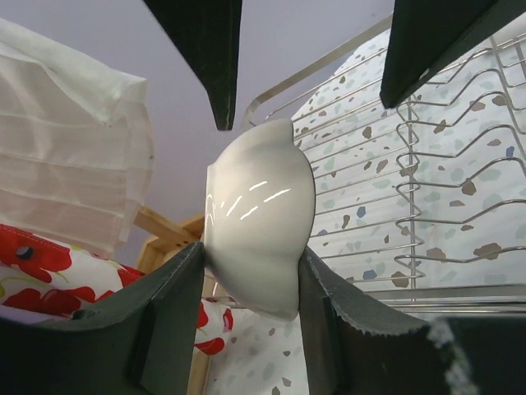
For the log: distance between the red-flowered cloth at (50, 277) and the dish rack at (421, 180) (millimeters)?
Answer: 355 mm.
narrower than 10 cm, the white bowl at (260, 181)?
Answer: Yes.
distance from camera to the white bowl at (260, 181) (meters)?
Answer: 0.125 m.
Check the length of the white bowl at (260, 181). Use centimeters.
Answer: 7.8 cm.
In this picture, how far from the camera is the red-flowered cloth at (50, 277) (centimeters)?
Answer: 23.3 cm.
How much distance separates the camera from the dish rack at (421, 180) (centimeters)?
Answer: 34.8 cm.
